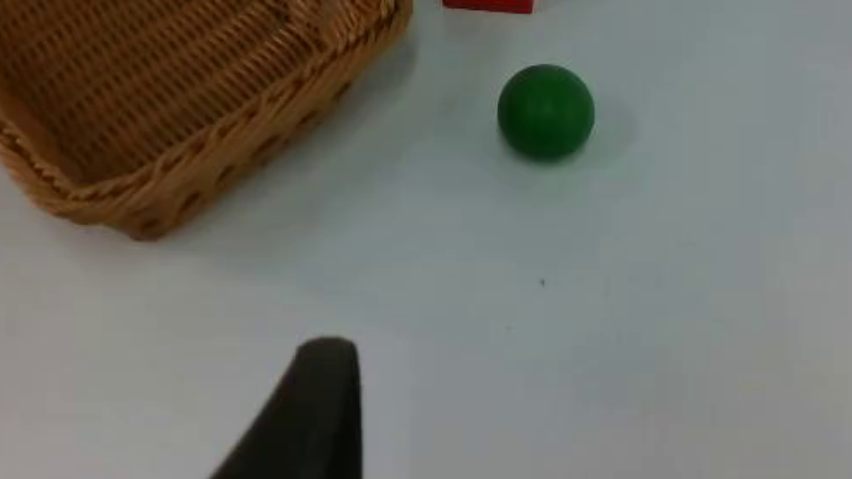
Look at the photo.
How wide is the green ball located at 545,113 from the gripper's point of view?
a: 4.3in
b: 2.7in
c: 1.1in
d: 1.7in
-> d
